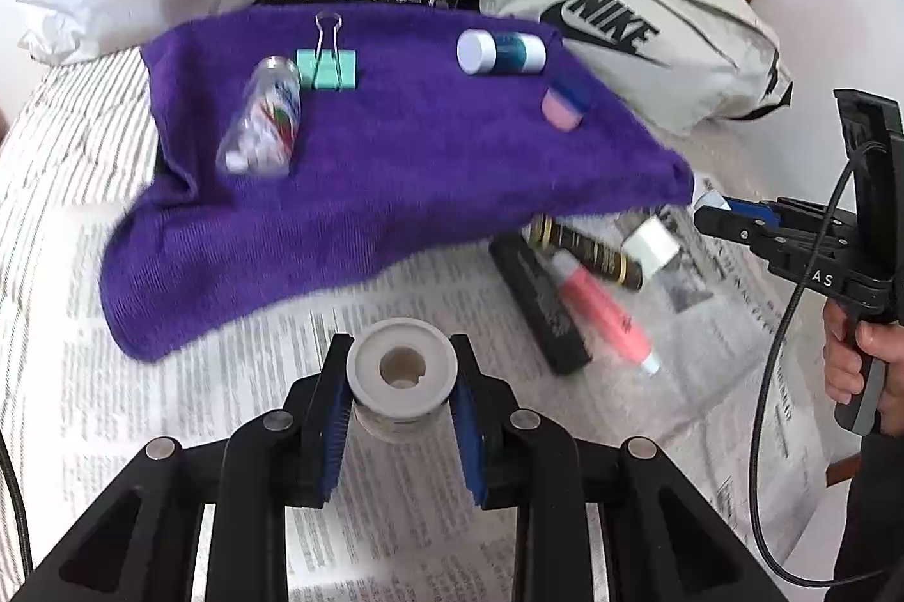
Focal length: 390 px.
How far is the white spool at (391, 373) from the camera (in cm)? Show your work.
True span ≈ 2.7 cm
Edges: (350, 347), (442, 405)
Span in pixels = sqrt((442 - 350)^2 + (405 - 347)^2) = 109 px
Depth = focal length * true span / span in pixels = 390 * 2.7 / 109 = 9.7 cm
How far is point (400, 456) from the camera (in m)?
0.14
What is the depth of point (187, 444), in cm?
12.2
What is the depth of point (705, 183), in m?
0.29
